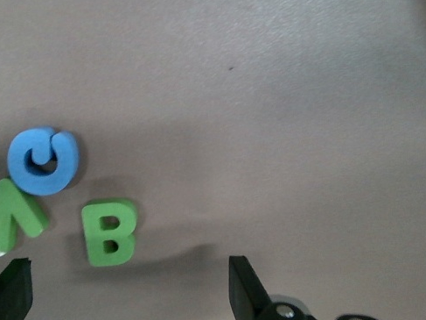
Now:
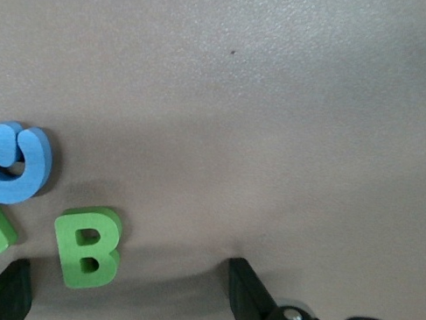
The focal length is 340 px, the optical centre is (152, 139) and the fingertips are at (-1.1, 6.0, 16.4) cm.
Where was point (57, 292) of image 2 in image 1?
[82, 270]
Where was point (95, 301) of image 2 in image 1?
[115, 276]
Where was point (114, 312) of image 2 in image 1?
[130, 286]
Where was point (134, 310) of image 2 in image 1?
[147, 285]
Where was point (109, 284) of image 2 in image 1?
[127, 262]
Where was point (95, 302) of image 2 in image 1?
[115, 277]
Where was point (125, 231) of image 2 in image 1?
[140, 218]
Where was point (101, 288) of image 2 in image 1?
[120, 265]
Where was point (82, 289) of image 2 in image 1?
[104, 267]
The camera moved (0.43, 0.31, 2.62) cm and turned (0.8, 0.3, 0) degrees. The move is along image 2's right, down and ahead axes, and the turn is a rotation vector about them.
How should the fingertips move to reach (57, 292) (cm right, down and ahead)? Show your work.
Match in image 1: (82, 270)
Lens distortion: small
With the camera's turn undone = (82, 270) rotated by (-0.8, -0.3, 0) degrees = (80, 276)
Shift in x = 80 - 57 = 23 px
Pixels from centre = 80 - 152 = -72 px
Depth = (focal length * move right - pixels from centre * move ahead) / shift = (340 * 0.43 - (-72) * 2.62) / 23 = (146.2 - (-188.64)) / 23 = 334.84 / 23 = 14.6 cm
Right of the camera = (x - centre x) * depth / focal length = (57 - 152) * 14.6 / 340 = -4.1 cm
Down from the camera = (y - centre y) * depth / focal length = (292 - 139) * 14.6 / 340 = 6.6 cm
Offset = (right, down, depth) - fingertips = (-4.1, 6.6, 14.6) - (-1.1, 6.0, 16.4) = (-3.0, 0.6, -1.8) cm
Between the fingers? maybe
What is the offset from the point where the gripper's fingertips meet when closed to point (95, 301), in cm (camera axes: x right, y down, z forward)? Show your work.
Match in image 1: (115, 276)
Lens distortion: small
With the camera's turn undone = (115, 276) rotated by (-0.8, -0.3, 0) degrees = (113, 282)
Shift in y = 282 - 301 = -19 px
Pixels from centre = 282 - 139 = 143 px
Depth = (focal length * move down - pixels from centre * move ahead) / shift = (340 * 0.31 - 143 * 2.62) / (-19) = (105.4 - 374.66) / (-19) = -269.26 / (-19) = 14.2 cm
Right of the camera = (x - centre x) * depth / focal length = (95 - 152) * 14.2 / 340 = -2.4 cm
Down from the camera = (y - centre y) * depth / focal length = (301 - 139) * 14.2 / 340 = 6.8 cm
Offset = (right, down, depth) - fingertips = (-2.4, 6.8, 14.2) - (-1.1, 6.0, 16.4) = (-1.3, 0.8, -2.2) cm
Between the fingers? yes
